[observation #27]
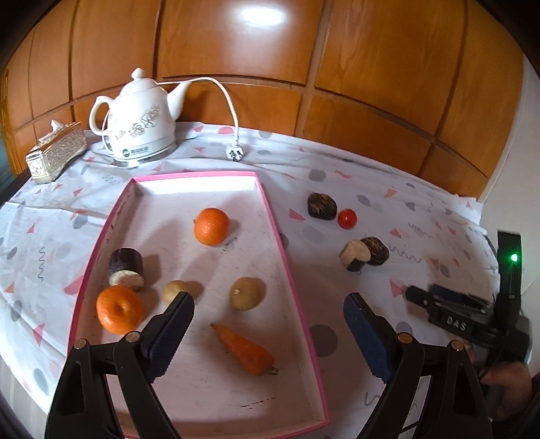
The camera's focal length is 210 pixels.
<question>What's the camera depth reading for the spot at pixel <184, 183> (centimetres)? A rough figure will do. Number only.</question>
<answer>27</answer>
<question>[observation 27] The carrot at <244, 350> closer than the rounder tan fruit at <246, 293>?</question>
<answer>yes</answer>
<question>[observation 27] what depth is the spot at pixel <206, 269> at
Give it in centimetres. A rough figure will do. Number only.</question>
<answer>19</answer>
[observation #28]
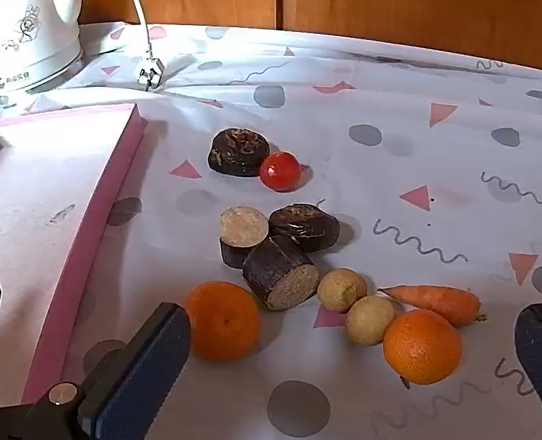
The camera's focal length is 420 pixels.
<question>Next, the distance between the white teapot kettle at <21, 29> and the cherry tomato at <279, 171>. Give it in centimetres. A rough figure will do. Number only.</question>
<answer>38</answer>
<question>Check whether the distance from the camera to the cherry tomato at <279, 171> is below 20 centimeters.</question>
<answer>no</answer>
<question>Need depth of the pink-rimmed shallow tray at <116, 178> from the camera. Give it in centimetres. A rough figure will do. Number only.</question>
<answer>30</answer>
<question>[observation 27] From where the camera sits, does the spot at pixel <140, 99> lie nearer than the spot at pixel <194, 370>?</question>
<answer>no</answer>
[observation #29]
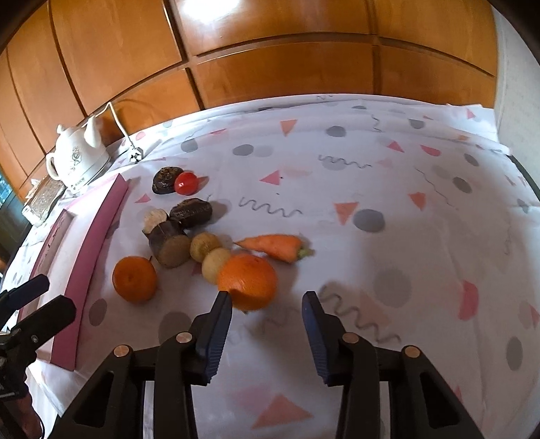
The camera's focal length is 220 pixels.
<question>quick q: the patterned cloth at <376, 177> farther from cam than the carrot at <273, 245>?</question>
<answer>yes</answer>
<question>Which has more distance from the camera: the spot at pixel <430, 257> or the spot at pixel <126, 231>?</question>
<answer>spot at pixel <126, 231></answer>
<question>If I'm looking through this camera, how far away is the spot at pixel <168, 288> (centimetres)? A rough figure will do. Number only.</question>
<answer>16</answer>
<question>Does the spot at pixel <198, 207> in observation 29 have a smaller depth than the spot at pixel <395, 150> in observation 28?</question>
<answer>yes</answer>
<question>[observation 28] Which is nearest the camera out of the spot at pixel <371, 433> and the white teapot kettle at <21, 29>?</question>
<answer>spot at pixel <371, 433></answer>
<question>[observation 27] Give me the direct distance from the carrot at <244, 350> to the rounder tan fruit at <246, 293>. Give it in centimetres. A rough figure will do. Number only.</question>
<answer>5</answer>
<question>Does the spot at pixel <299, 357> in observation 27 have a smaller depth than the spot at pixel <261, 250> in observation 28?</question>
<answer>yes</answer>
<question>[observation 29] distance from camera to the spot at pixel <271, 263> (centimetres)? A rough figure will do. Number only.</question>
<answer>16</answer>
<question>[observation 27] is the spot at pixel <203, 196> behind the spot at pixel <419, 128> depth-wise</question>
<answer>no</answer>
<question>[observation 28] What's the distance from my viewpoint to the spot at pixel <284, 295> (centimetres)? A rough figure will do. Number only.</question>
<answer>22</answer>
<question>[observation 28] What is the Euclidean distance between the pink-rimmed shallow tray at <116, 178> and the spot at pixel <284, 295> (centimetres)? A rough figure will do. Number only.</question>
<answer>16</answer>
